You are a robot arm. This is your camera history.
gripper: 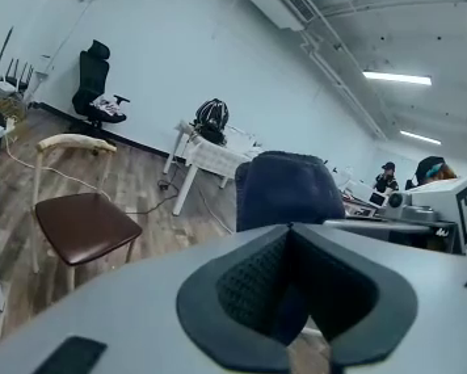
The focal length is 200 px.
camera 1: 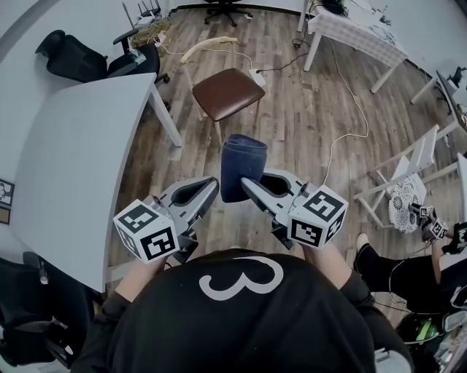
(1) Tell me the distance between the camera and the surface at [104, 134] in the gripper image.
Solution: 2.63 m
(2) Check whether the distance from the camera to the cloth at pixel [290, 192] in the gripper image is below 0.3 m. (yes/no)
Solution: yes
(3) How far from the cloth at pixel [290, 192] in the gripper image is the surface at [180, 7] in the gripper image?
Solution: 3.26 m
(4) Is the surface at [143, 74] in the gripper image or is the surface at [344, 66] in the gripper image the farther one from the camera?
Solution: the surface at [344, 66] in the gripper image
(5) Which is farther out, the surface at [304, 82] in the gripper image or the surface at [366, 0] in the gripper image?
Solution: the surface at [304, 82] in the gripper image
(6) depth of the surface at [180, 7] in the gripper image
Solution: 2.11 m
